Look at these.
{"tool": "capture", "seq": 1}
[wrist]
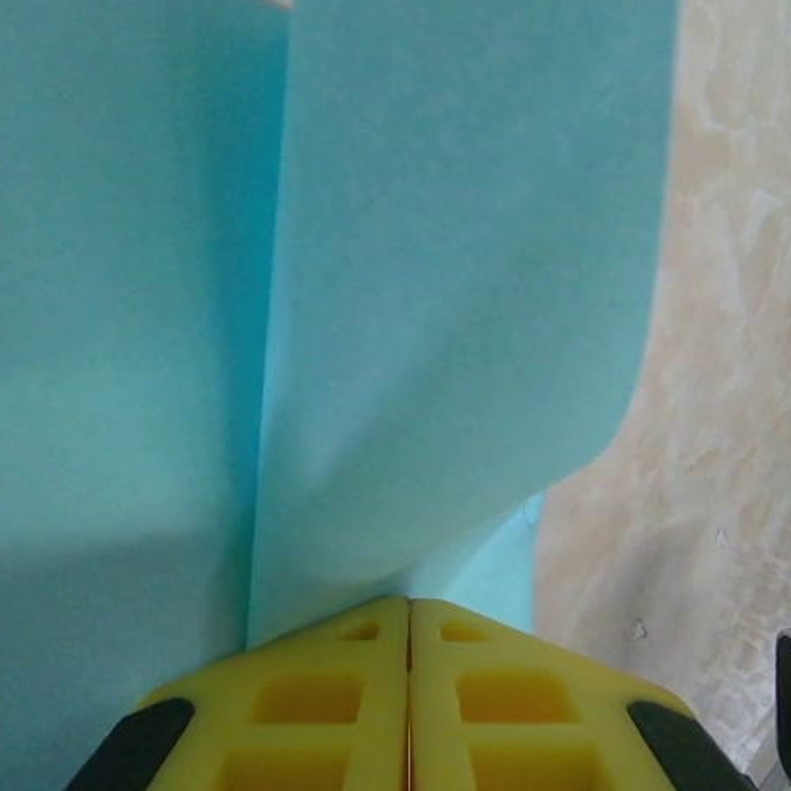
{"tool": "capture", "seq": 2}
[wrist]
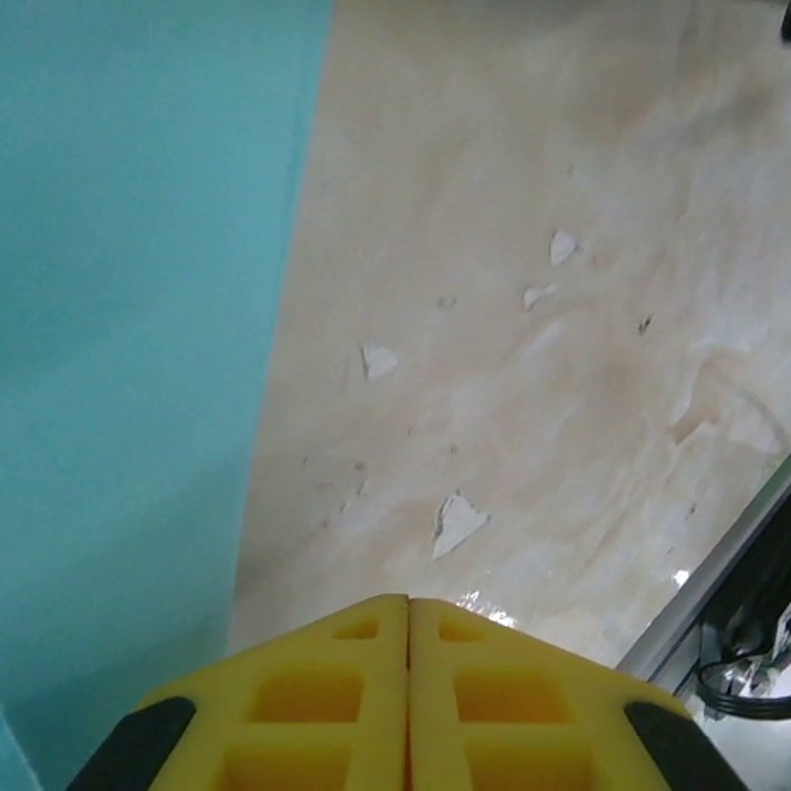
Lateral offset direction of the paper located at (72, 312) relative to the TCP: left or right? left
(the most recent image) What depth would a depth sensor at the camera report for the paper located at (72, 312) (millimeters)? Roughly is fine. 73mm
